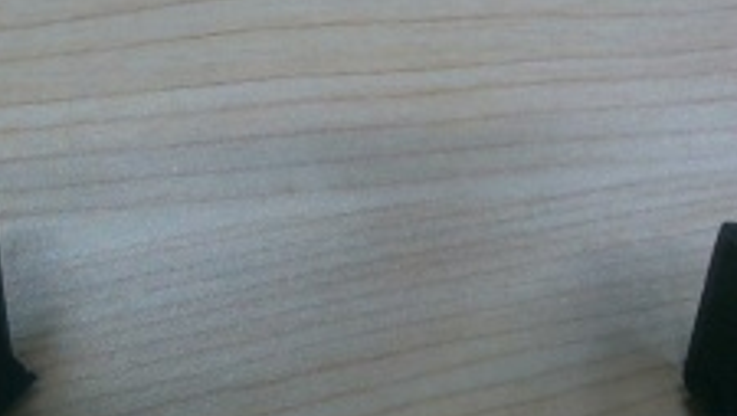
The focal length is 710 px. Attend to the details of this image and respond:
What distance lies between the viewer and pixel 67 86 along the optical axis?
0.114 meters

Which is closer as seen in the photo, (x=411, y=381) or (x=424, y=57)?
(x=411, y=381)

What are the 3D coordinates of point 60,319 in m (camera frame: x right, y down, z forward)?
(-0.044, 0.016, 0.097)

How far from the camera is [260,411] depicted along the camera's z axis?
95 millimetres

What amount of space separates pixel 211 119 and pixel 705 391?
81mm

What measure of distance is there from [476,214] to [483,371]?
0.080 ft

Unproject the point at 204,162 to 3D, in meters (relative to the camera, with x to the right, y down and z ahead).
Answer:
(-0.026, -0.007, 0.111)

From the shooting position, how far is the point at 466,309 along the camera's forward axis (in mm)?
105

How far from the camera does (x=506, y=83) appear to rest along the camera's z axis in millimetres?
123

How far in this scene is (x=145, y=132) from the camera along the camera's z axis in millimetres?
112

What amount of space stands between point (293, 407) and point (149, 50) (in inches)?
2.56

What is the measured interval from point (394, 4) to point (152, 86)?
0.148ft

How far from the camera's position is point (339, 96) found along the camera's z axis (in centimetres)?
11.9

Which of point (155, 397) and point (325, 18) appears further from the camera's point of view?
point (325, 18)

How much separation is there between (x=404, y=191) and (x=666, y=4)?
0.062 m

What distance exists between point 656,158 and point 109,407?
3.62 inches

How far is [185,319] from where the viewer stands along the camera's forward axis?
0.325 ft

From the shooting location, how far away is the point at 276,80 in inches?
4.68

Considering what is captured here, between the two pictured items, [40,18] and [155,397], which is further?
[40,18]

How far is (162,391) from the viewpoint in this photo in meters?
0.094

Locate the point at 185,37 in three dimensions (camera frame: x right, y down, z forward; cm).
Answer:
(-3.2, -2.9, 12.1)
